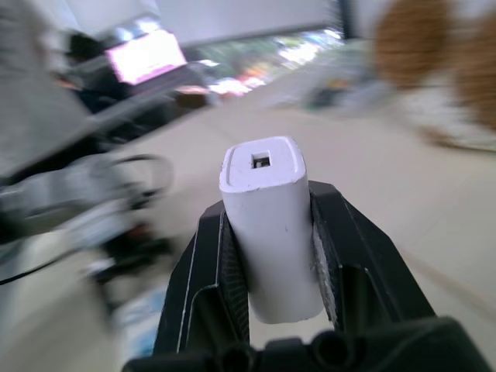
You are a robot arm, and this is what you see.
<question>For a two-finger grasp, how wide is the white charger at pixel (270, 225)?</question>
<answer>Something like 1.9 centimetres.</answer>
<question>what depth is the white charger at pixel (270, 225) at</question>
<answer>It's about 7.5 centimetres away.</answer>
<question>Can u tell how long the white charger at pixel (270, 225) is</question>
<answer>Approximately 5.4 centimetres.</answer>
